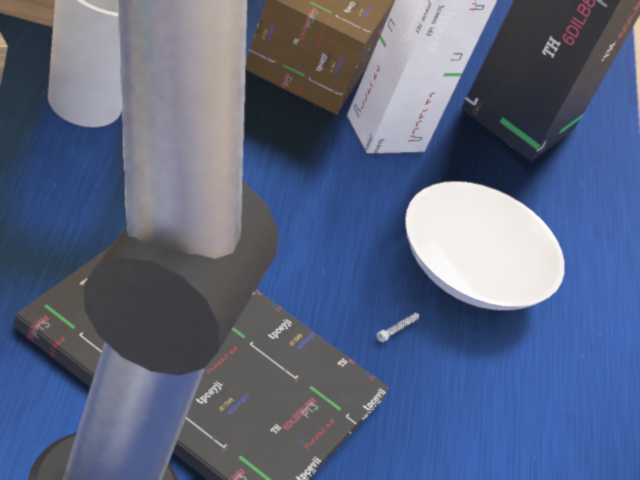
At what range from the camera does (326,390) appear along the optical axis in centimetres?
75.2

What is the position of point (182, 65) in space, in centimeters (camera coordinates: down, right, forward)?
(-5.7, -4.5, 45.0)

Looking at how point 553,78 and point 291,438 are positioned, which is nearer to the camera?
point 291,438

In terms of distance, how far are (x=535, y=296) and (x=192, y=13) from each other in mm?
460

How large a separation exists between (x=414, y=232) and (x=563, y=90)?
161 mm

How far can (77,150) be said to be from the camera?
33.07 inches

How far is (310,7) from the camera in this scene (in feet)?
2.983

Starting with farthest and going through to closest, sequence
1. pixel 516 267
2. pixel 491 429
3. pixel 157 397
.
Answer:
pixel 516 267 → pixel 491 429 → pixel 157 397

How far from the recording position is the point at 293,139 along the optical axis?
0.911m

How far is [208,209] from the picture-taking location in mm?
491

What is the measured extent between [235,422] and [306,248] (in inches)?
6.18

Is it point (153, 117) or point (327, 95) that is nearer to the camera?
point (153, 117)

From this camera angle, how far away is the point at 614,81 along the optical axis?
3.548 feet

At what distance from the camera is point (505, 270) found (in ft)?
2.877

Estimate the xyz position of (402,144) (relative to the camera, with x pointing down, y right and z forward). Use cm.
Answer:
(-6.5, 5.6, 92.9)

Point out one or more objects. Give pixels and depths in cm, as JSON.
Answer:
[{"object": "bowl", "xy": [483, 246], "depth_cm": 88.7}]

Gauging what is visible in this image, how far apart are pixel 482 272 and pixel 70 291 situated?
0.269m

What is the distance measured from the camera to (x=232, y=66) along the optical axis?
0.461 meters
